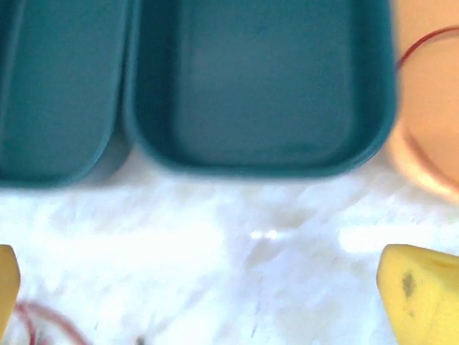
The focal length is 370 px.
Question: How far forward along the tool axis does the orange tub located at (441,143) sit relative to the gripper's fingertips?
Answer: 14.7 cm

Question: Should the TCP slide left or right to align with the orange tub?
Answer: Right

